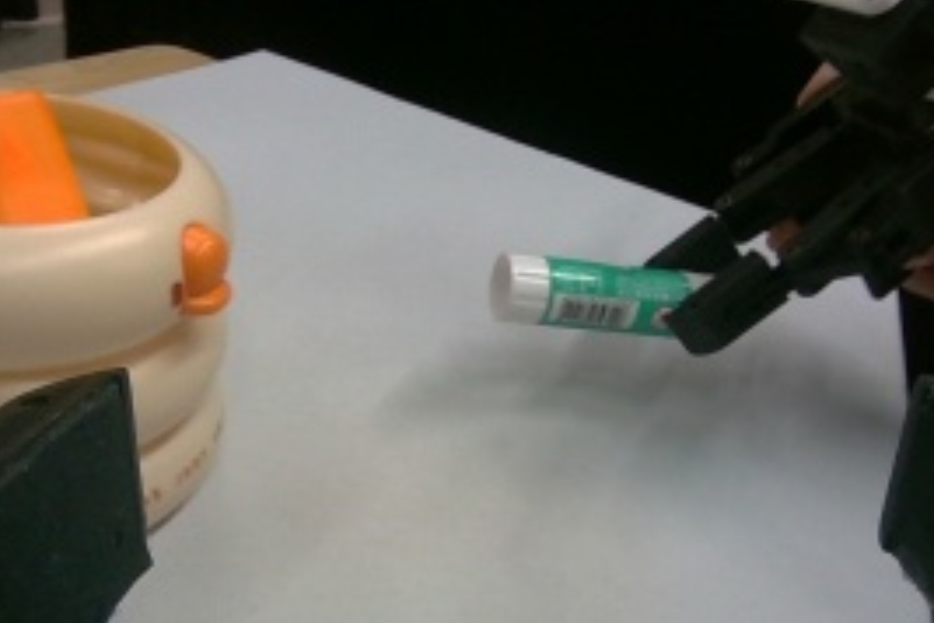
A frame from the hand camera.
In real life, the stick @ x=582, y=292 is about 7 centimetres long.
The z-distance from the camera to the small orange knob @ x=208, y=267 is 18 centimetres.
